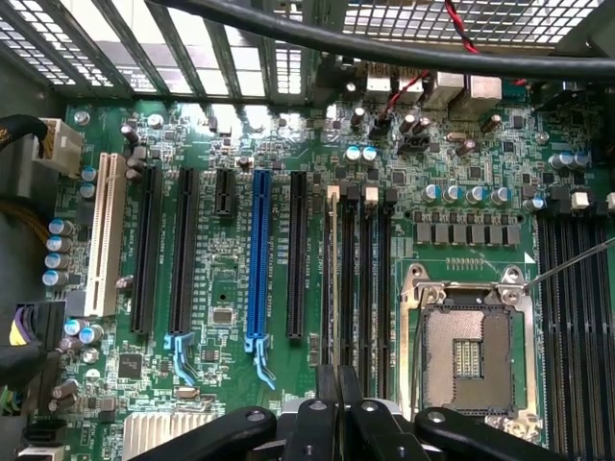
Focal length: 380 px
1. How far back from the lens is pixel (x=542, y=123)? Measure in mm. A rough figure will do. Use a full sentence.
Along the camera's viewing axis, pixel (x=542, y=123) is 228mm out.
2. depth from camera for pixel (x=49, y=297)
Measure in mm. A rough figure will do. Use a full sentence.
Pixel (x=49, y=297) sits 204mm from the camera.
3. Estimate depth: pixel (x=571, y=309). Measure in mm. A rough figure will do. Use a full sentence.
Relative to the camera, pixel (x=571, y=309) sits at a depth of 211mm.
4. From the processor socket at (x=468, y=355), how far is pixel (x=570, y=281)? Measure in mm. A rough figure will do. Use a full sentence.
From the processor socket at (x=468, y=355) to pixel (x=570, y=281) it is 73mm.
